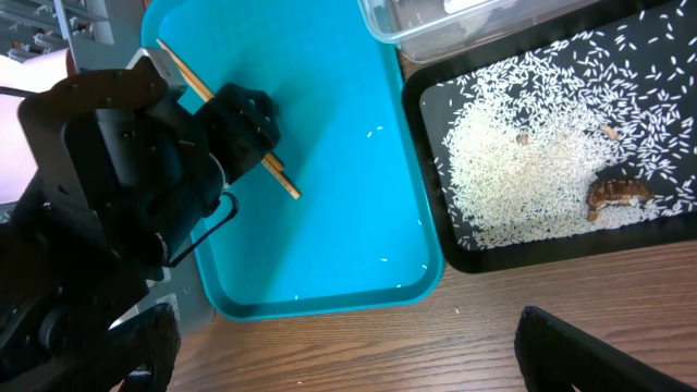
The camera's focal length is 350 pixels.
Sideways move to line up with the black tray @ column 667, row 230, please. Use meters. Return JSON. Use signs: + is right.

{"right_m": 0.255}

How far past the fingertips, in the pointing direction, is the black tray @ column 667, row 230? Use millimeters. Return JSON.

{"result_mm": 172}

